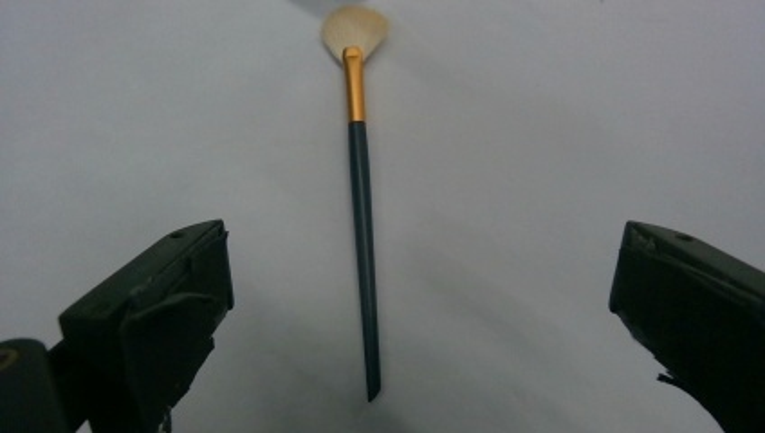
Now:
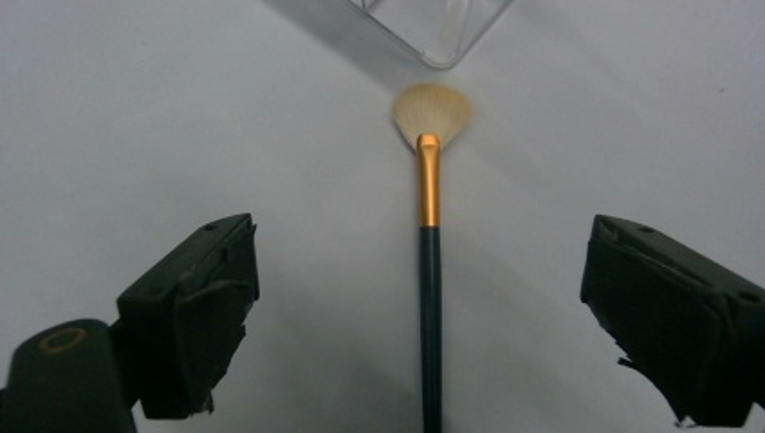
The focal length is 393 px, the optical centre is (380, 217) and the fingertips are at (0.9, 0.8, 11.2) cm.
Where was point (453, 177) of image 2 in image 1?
[378, 85]
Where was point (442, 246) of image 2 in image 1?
[369, 140]
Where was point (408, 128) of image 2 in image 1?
[335, 45]
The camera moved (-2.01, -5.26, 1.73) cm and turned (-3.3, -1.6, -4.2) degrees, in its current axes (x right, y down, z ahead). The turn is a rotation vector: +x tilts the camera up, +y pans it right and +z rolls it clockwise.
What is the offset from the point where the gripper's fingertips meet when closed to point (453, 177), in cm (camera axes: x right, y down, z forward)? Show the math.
Same point in image 1: (378, 85)
Lens distortion: small
With the camera's turn undone = (378, 85) rotated by (3.3, 1.6, 4.2) degrees = (400, 60)
Parallax in y = 60 − 177 = -117 px
Pixels from centre = 60 − 217 = -157 px
Depth = (focal length × move down − pixels from centre × move ahead) ÷ parallax = (393 × (-5.26) − (-157) × 1.73) ÷ (-117) = (-2067.18 − (-271.61)) ÷ (-117) = -1795.57 ÷ (-117) = 15.3 cm
Right of the camera = (x − centre x) × depth ÷ focal length = (453 − 380) × 15.3 ÷ 393 = 2.8 cm
Down from the camera = (y − centre y) × depth ÷ focal length = (177 − 217) × 15.3 ÷ 393 = -1.6 cm
Offset = (right, down, depth) − fingertips = (2.8, -1.6, 15.3) − (0.9, 0.8, 11.2) = (1.9, -2.4, 4.1) cm
Would the fingertips close on that exact spot? no
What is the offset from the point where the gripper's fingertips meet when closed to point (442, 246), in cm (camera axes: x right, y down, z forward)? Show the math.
Same point in image 1: (369, 140)
Lens distortion: small
With the camera's turn undone = (369, 140) rotated by (3.3, 1.6, 4.2) degrees = (386, 116)
Parallax in y = 116 − 246 = -130 px
Pixels from centre = 116 − 217 = -101 px
Depth = (focal length × move down − pixels from centre × move ahead) ÷ parallax = (393 × (-5.26) − (-101) × 1.73) ÷ (-130) = (-2067.18 − (-174.73)) ÷ (-130) = -1892.45 ÷ (-130) = 14.6 cm
Right of the camera = (x − centre x) × depth ÷ focal length = (442 − 380) × 14.6 ÷ 393 = 2.3 cm
Down from the camera = (y − centre y) × depth ÷ focal length = (246 − 217) × 14.6 ÷ 393 = 1.1 cm
Offset = (right, down, depth) − fingertips = (2.3, 1.1, 14.6) − (0.9, 0.8, 11.2) = (1.4, 0.3, 3.4) cm
Would the fingertips close on that exact spot? no
